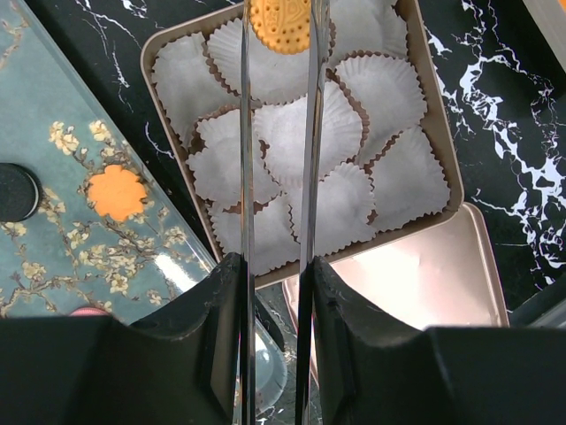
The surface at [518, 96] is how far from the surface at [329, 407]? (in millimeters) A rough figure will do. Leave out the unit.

323

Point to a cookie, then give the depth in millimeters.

[280, 25], 147 millimetres

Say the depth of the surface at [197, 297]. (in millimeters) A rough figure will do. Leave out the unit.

92

